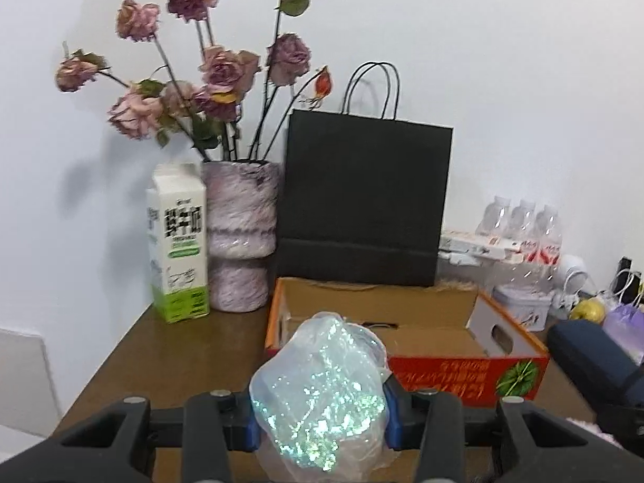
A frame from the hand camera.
In image terms, the vertical direction the black paper bag at [360, 213] must move to reach the red cardboard box at [454, 340] is down.
If the robot picked up the milk carton at [175, 194], it would carry it to the red cardboard box at [454, 340] by moving it to the right in the frame.
Since the black paper bag at [360, 213] won't move, the milk carton at [175, 194] must go to the right in the image to meet it.
For the red cardboard box at [454, 340] versus the milk carton at [175, 194] in the camera frame, the vertical direction is down.
